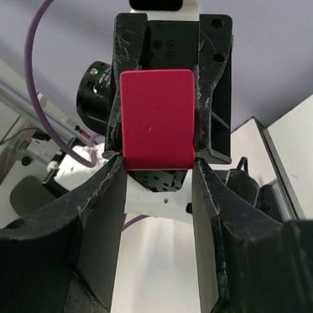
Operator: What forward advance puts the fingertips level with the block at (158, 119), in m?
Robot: About 0.006 meters
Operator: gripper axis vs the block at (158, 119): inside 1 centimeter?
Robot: No
